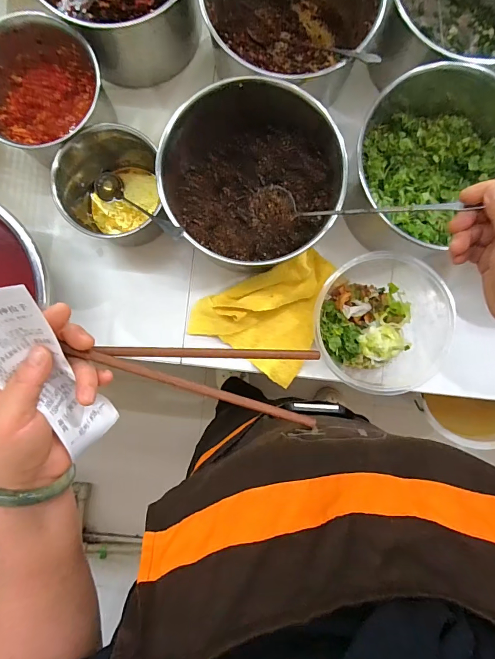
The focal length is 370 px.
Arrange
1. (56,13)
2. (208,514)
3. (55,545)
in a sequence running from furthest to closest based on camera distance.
1. (56,13)
2. (55,545)
3. (208,514)

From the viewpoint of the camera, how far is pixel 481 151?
0.494 metres

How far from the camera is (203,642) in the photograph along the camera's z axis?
0.559 ft

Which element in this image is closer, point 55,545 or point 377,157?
point 55,545

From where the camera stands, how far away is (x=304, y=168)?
488 millimetres

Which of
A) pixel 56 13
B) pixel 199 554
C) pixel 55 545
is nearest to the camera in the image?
pixel 199 554

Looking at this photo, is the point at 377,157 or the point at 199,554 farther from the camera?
the point at 377,157

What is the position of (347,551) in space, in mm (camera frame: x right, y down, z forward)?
(51, 114, 191)

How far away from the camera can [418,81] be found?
1.836ft

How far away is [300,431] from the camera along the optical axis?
0.329m

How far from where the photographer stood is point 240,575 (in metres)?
0.195

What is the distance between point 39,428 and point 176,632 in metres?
0.163

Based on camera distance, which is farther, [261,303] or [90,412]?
[261,303]

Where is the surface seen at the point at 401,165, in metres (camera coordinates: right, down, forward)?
(0.216, -0.229, 0.521)

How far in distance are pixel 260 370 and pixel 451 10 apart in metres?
0.617

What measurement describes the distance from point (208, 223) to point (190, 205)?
0.038 meters

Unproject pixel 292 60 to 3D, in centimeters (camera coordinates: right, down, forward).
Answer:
(6.7, -40.0, 55.4)

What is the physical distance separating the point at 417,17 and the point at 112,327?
65.8 cm

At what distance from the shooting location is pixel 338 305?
51.6 centimetres

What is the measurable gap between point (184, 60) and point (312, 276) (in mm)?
375

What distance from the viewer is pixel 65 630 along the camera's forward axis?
11.37 inches

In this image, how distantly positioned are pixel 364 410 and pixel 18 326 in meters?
1.124

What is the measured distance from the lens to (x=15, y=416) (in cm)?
24.9
